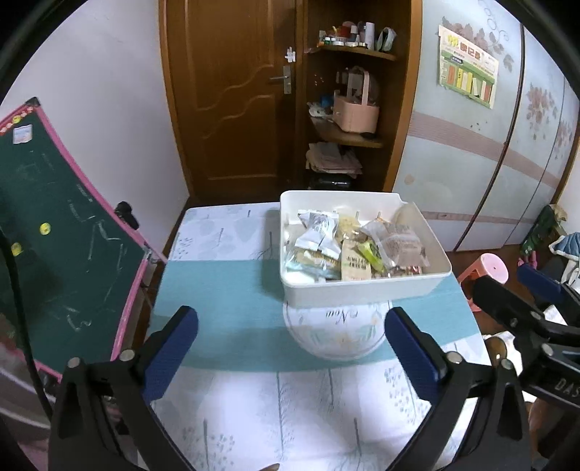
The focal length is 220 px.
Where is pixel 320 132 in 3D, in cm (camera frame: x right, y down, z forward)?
(14.6, -51.9, 91.6)

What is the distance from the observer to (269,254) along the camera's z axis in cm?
46.0

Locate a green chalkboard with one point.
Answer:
[61, 236]

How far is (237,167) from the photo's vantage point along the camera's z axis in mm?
1505

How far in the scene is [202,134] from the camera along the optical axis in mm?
1298

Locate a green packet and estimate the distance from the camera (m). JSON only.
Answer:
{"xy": [371, 254], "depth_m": 0.379}

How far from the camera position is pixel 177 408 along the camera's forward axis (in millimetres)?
242

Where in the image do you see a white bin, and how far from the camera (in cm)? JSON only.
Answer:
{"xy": [366, 286], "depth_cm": 32.1}

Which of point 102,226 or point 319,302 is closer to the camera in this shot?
point 319,302

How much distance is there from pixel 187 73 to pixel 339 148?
1.094 metres

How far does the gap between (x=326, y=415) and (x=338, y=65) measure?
4.941ft

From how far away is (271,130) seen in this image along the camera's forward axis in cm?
131.9

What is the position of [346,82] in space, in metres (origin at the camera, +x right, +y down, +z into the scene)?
(0.261, -0.733, 0.780)

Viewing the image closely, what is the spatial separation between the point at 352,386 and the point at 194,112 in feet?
5.162

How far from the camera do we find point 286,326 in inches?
13.82

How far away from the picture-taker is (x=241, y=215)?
21.58 inches

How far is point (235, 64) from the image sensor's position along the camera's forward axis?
38.20 inches

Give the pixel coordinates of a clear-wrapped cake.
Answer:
(401,246)

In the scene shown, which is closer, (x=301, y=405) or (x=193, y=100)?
(x=301, y=405)

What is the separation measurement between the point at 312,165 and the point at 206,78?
2.889 ft

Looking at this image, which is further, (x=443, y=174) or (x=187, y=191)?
(x=187, y=191)
